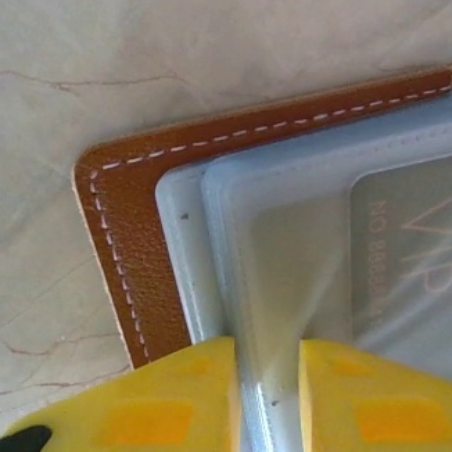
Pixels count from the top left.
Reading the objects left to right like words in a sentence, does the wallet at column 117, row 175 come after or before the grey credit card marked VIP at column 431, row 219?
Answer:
before
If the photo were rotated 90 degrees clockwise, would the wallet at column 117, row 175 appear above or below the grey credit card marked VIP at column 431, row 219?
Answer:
above
